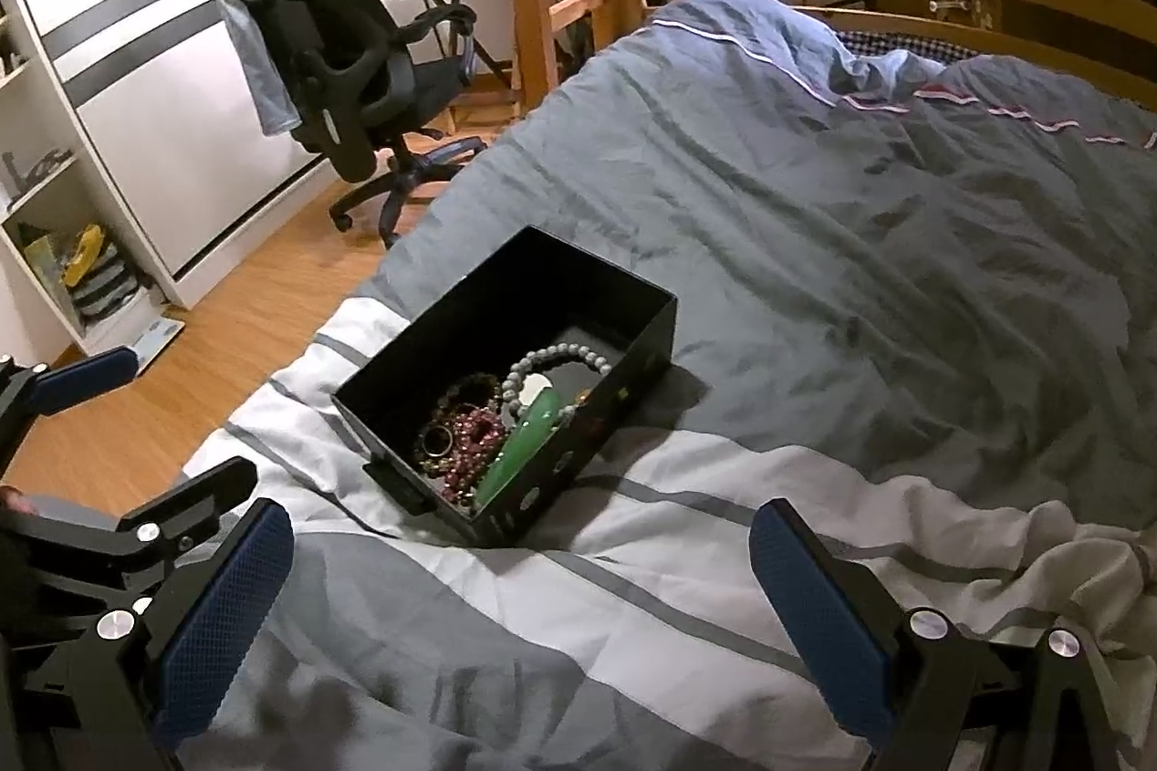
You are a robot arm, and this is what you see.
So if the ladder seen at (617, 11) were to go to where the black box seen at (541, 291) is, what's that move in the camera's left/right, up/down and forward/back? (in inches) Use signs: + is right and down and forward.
[-6.4, 23.6, -20.1]
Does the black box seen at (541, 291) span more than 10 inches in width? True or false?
false
